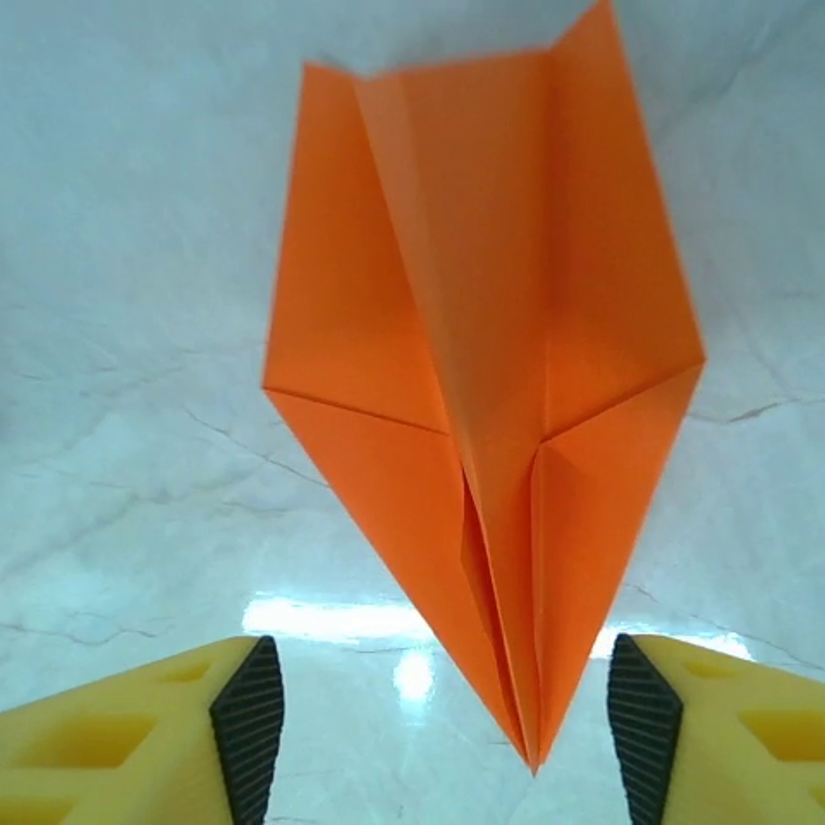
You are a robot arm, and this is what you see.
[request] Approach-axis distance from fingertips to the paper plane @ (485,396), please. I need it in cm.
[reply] 7.5 cm
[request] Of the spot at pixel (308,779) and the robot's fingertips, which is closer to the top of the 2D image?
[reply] the robot's fingertips
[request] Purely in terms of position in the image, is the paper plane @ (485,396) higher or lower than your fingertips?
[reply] higher
